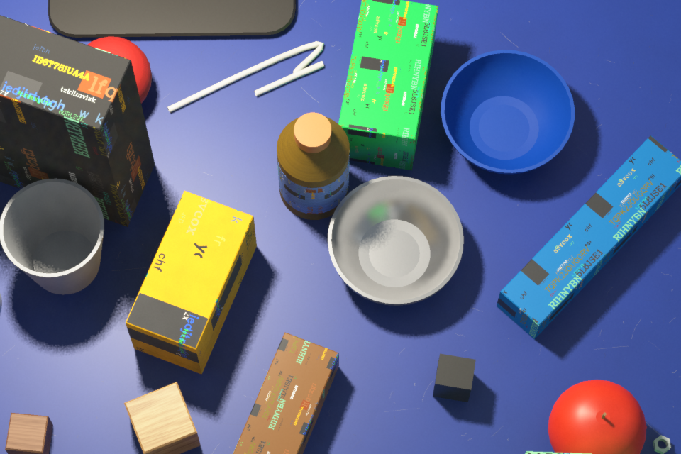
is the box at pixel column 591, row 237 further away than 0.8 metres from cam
yes
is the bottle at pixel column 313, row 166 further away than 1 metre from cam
yes
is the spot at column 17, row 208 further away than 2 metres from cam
no
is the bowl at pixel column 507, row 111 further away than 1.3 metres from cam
yes
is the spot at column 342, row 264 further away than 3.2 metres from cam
no
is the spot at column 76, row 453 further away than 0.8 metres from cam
yes
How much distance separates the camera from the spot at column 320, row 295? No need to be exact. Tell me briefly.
Approximately 1.6 metres.
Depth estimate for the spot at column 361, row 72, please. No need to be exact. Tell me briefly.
Close to 1.6 metres.
